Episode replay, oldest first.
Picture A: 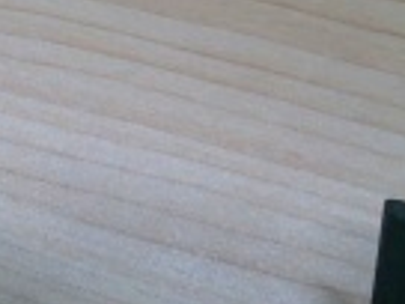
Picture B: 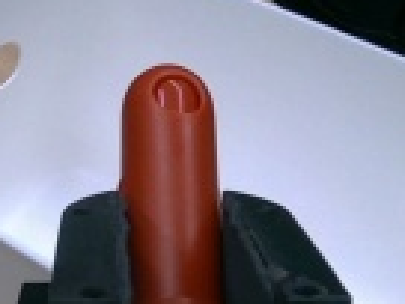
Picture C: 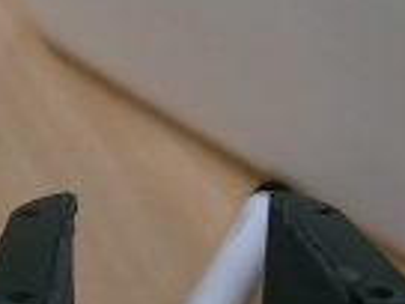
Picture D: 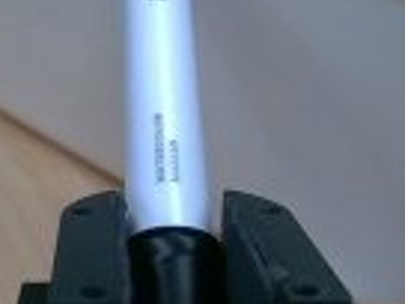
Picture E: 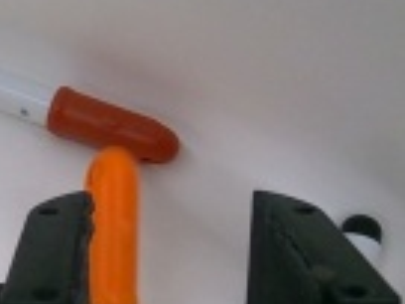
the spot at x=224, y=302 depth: 0.225 meters
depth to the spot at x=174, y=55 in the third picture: 0.203 meters
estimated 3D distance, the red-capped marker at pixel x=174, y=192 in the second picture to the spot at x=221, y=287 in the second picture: 0.016 meters
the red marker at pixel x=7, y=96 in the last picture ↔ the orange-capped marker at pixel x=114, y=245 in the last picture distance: 0.067 meters
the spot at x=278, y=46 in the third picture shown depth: 0.176 meters
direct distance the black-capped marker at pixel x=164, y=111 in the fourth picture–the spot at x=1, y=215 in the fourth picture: 0.173 meters
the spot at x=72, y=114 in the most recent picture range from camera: 0.223 meters
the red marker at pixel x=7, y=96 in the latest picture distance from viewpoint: 0.225 meters
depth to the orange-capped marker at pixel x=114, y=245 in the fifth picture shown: 0.206 meters
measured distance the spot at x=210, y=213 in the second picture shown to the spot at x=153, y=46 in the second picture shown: 0.253 meters
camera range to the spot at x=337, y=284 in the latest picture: 0.079 meters
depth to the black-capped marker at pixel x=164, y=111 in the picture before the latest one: 0.124 meters
